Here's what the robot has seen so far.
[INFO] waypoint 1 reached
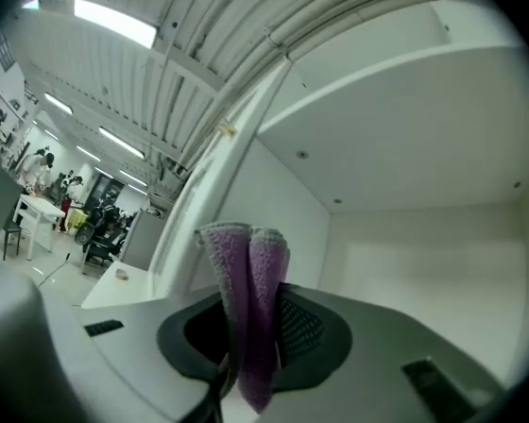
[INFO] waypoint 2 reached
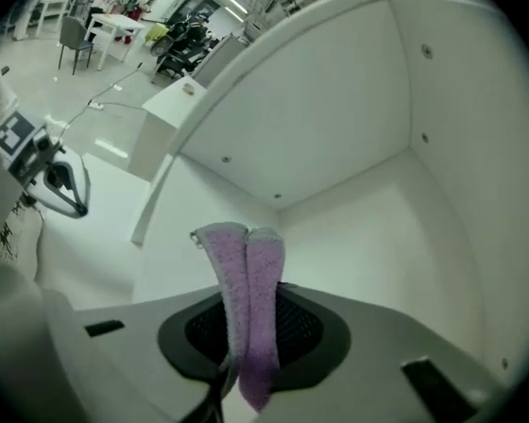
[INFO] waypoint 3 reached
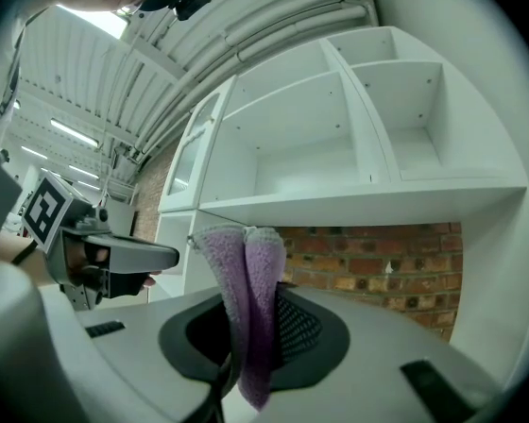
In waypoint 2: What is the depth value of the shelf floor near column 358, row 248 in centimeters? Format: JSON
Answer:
{"answer_cm": 20.9}
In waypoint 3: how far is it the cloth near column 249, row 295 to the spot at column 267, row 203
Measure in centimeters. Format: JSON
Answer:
{"answer_cm": 18.7}
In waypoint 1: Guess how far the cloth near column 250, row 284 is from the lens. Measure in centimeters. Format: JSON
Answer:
{"answer_cm": 8.6}
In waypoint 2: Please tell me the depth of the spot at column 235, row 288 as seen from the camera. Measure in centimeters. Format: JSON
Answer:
{"answer_cm": 7.5}
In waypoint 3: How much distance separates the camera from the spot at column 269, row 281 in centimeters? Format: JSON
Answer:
{"answer_cm": 8.6}
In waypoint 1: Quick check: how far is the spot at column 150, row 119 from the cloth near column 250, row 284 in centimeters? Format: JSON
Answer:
{"answer_cm": 296.2}
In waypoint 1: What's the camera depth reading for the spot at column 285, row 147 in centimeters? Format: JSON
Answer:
{"answer_cm": 17.3}
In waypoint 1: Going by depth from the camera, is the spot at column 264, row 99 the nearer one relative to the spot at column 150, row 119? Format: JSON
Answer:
{"answer": true}
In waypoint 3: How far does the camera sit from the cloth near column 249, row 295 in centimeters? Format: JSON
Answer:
{"answer_cm": 8.1}
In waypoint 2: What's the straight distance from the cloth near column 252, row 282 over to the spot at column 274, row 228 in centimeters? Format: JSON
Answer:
{"answer_cm": 21.2}
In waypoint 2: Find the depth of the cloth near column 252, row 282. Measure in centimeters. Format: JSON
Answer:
{"answer_cm": 8.2}
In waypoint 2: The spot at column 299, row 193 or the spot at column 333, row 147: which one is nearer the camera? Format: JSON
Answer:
{"answer": "spot at column 333, row 147"}
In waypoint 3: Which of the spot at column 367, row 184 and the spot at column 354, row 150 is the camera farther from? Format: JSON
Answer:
{"answer": "spot at column 354, row 150"}
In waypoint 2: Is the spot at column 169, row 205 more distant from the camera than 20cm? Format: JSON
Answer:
{"answer": false}
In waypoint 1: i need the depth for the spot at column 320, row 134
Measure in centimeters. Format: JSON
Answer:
{"answer_cm": 14.0}
